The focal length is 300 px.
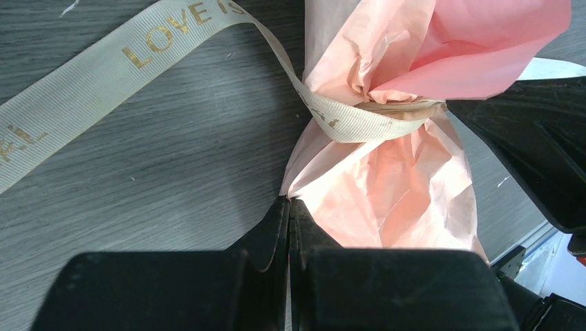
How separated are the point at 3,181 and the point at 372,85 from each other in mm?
161

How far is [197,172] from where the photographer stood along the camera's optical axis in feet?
0.536

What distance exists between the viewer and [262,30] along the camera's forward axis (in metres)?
0.148

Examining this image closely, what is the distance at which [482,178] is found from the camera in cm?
34.5

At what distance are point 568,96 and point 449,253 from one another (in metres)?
0.126

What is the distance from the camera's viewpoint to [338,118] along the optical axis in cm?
12.8

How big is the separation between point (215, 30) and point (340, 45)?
6.4cm

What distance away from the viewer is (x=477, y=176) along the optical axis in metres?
0.335

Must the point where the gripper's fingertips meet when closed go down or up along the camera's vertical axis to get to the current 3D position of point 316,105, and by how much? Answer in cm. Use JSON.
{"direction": "up", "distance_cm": 4.4}

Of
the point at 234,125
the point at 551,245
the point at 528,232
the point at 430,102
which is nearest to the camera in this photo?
the point at 430,102

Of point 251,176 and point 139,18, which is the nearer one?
point 139,18

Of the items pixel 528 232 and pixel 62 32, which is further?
pixel 528 232

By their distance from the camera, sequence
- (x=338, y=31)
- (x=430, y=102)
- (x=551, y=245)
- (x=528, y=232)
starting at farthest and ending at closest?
(x=551, y=245) > (x=528, y=232) > (x=430, y=102) > (x=338, y=31)

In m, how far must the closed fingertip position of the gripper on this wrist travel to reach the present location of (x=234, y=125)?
0.052

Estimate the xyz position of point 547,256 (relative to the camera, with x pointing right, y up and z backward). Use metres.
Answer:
(0.530, -0.189, -0.614)

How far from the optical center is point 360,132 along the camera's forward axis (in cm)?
13.2

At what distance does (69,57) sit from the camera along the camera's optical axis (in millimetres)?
118

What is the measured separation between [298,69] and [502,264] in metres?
0.496

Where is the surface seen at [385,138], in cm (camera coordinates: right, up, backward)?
(4.2, 1.3, -13.5)

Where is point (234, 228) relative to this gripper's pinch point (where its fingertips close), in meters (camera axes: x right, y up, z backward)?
(-0.034, -0.021, -0.039)

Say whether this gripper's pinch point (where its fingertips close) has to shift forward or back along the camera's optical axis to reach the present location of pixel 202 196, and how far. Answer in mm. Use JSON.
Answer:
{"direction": "forward", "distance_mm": 20}

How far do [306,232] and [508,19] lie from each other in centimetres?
10.6

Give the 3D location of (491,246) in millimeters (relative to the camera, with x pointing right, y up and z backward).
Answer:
(296, -120, -440)

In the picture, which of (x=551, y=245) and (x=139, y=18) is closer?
(x=139, y=18)

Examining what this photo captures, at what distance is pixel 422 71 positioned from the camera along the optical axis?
0.121 meters

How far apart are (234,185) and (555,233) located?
28.11 inches

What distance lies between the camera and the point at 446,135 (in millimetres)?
155
